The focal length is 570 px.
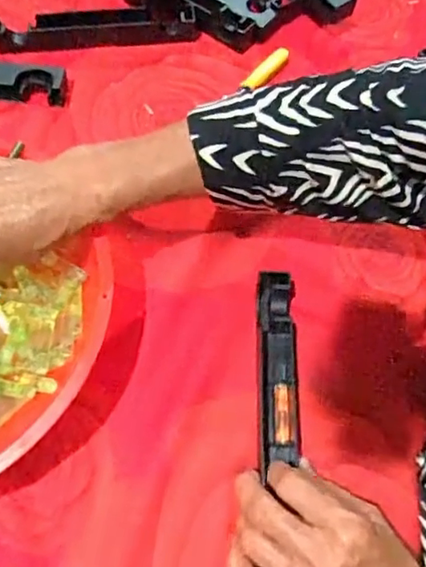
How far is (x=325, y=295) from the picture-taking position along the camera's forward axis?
458mm

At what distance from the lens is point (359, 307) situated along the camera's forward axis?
17.91 inches

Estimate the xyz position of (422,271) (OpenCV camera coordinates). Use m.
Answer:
(0.174, -0.011, 0.471)

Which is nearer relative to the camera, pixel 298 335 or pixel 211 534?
pixel 211 534

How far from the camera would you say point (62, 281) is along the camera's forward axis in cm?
41.4

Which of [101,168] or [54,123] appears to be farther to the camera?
[54,123]

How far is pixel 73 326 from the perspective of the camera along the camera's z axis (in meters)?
0.401

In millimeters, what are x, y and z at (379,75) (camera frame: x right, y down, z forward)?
(104, -130, 341)

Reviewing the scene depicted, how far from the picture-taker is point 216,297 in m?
0.443

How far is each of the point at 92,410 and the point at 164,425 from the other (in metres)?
0.051

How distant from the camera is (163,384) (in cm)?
41.4

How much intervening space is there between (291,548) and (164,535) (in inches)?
3.55

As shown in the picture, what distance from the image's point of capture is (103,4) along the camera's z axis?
598 mm

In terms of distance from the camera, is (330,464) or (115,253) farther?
(115,253)

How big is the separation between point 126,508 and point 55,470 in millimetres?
53

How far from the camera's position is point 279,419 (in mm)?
414

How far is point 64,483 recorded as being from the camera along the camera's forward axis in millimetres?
394

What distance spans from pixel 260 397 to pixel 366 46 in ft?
1.289

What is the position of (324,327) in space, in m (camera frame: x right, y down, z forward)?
(0.086, 0.033, 0.447)

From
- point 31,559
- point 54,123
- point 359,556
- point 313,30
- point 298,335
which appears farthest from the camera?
point 313,30

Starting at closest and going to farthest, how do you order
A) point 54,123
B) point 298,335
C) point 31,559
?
point 31,559 → point 298,335 → point 54,123

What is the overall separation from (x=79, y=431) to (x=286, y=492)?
0.146 metres

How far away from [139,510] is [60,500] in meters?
0.051
